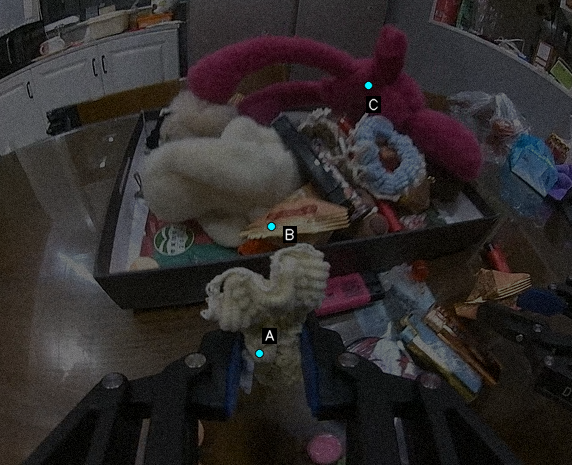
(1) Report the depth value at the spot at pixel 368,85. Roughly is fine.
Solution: Its depth is about 0.20 m.
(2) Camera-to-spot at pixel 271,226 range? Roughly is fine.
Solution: It's 0.15 m away.
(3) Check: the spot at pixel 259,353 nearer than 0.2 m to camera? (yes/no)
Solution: yes
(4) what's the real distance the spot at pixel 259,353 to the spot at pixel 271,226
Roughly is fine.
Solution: Best guess: 0.07 m.
